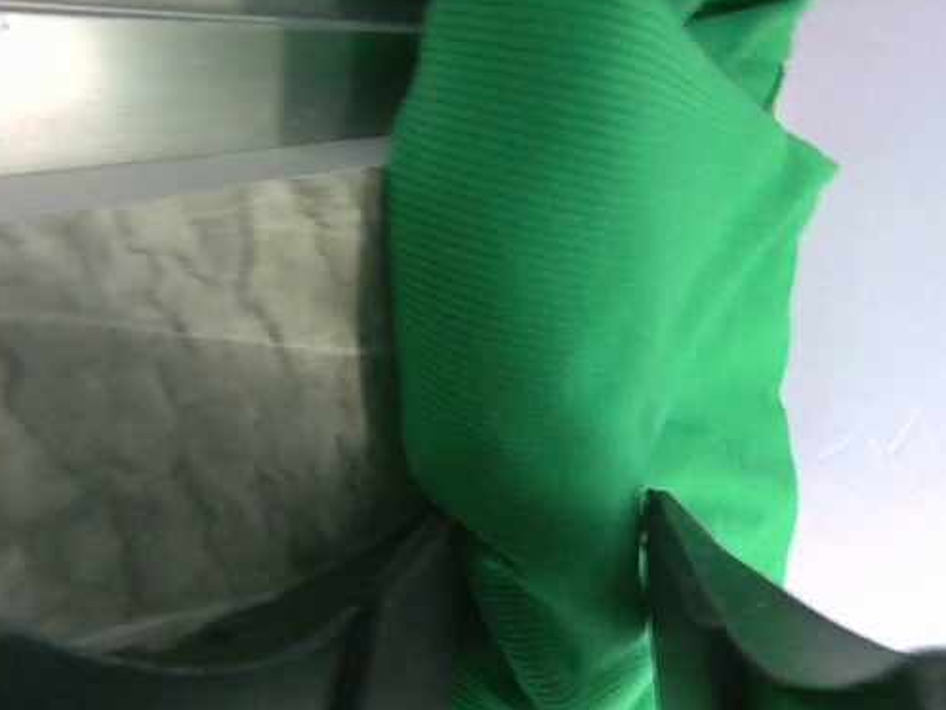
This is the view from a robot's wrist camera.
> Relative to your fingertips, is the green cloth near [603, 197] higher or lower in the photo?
higher
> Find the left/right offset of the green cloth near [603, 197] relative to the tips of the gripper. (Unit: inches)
0.3 to the right
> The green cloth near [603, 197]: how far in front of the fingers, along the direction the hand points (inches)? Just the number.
0.7
